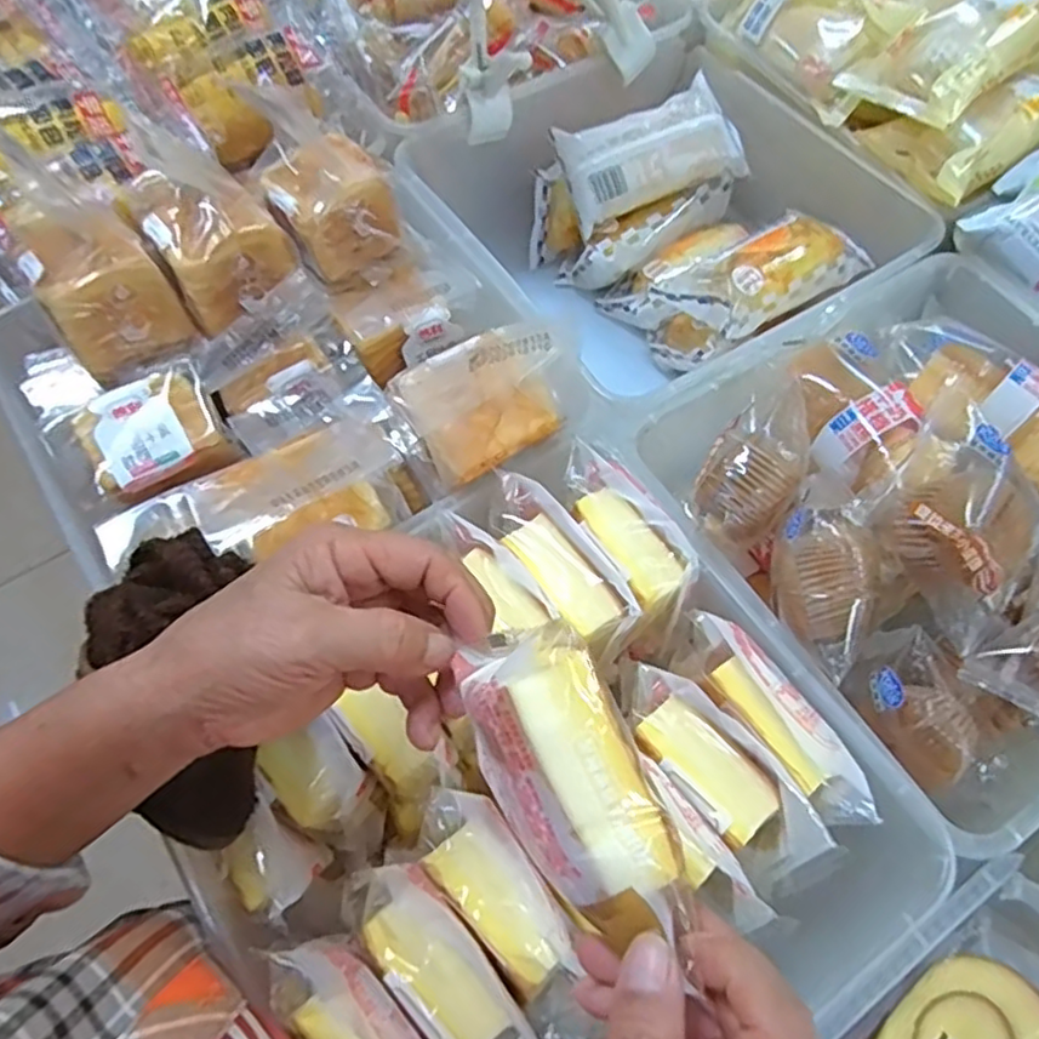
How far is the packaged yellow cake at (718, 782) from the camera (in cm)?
34.7
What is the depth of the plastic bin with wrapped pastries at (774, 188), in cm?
55.7
